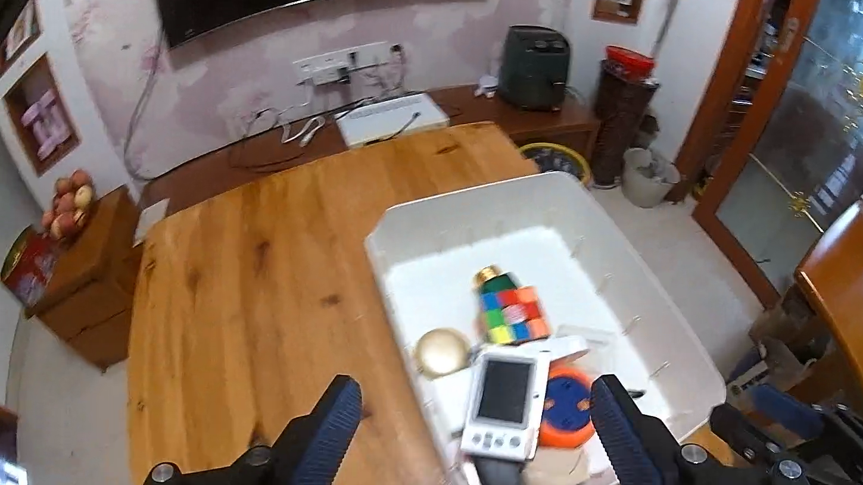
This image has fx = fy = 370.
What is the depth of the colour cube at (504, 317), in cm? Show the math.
Actual span ≈ 5.7 cm
Edges: (482, 321), (542, 311)
Span in pixels = sqrt((542 - 482)^2 + (321 - 311)^2) = 61 px
Distance from the camera = focal length * actual span / span in pixels = 370 * 5.7 / 61 = 34.6 cm
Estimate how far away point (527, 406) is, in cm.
26.1
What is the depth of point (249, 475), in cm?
6.6
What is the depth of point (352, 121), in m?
1.065
